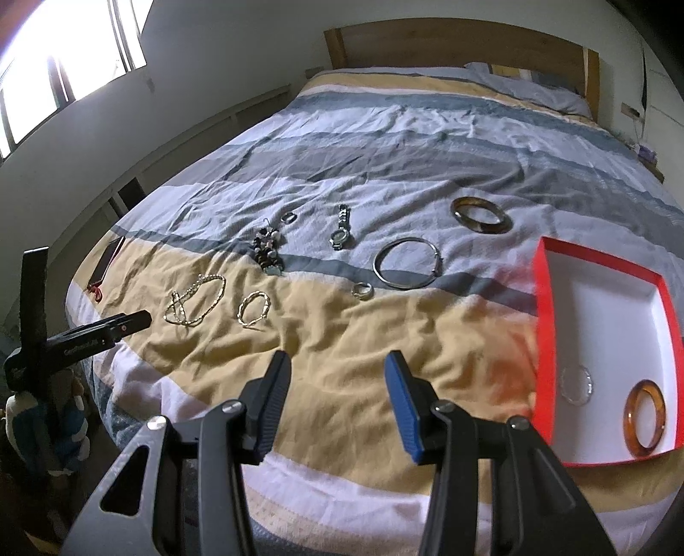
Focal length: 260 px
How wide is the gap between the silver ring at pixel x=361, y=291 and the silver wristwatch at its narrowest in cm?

6.1

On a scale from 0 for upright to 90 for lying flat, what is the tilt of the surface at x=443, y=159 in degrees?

90

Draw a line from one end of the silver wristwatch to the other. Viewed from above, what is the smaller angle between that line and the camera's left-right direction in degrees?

81

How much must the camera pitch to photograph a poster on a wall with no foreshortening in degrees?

47

